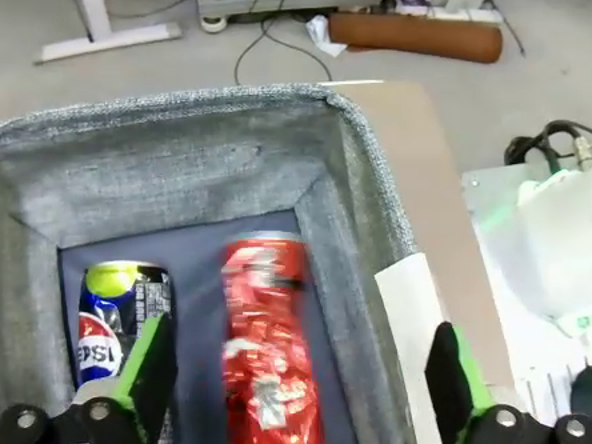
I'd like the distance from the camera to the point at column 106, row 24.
1368 millimeters
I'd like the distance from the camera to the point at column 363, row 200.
281 millimeters
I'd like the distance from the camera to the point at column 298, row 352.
249 millimeters
